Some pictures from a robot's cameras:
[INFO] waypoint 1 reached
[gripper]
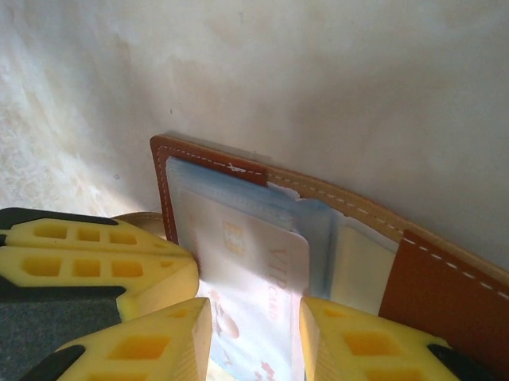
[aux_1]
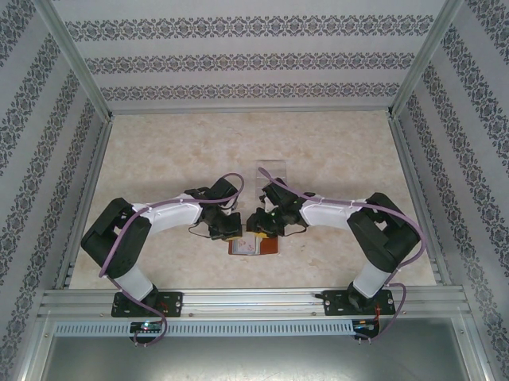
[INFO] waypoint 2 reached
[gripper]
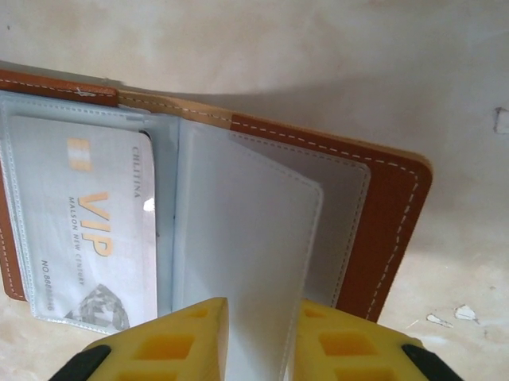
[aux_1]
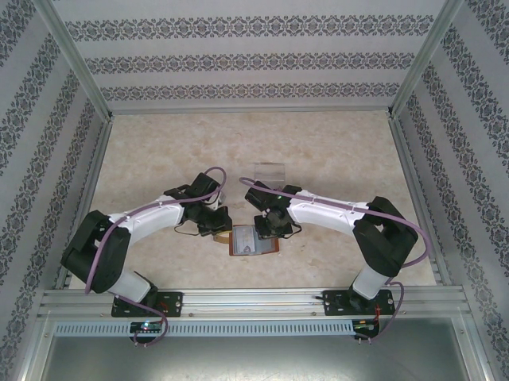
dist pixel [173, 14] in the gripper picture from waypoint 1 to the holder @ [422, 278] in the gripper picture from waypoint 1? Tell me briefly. Close to 4.0 inches.
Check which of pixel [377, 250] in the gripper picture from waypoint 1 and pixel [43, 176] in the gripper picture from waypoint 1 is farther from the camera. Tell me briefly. The farther one is pixel [43, 176] in the gripper picture from waypoint 1.
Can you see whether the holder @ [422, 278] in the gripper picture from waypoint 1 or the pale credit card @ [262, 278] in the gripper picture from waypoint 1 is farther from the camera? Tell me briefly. the pale credit card
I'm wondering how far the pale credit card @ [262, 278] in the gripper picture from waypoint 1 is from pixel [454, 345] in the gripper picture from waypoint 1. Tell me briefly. It comes to 2.1 inches.
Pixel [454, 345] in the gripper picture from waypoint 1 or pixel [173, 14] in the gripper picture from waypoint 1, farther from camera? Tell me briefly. pixel [173, 14] in the gripper picture from waypoint 1
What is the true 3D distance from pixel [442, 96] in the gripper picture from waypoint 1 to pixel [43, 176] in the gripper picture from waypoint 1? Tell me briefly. Just about 11.6 inches.
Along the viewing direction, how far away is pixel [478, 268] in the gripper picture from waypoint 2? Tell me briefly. I'd say 4.4 inches.
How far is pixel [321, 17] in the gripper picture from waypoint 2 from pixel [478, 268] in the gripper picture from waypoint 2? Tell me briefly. Roughly 4.0 inches.
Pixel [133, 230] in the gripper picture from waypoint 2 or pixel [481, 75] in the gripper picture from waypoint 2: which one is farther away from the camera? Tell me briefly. Pixel [133, 230] in the gripper picture from waypoint 2 is farther.
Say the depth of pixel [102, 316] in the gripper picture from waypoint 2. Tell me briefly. It's about 5.2 inches away.
